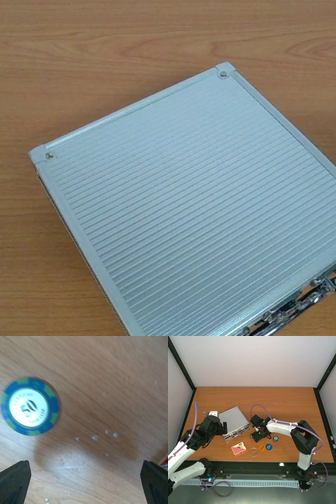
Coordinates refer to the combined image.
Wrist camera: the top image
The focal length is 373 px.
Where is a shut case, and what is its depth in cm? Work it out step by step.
Position in the image: (204, 220)
Opposite edges: (153, 94), (286, 324)
Size in pixels = √((286 - 153)² + (324 - 94)²) = 266 px
Real size ≈ 21.5 cm
Distance = focal length · real size / size in pixels = 373 · 21.5 / 266 = 30.1 cm
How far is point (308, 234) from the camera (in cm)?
26.5
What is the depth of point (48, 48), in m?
0.426
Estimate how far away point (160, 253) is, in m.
0.265
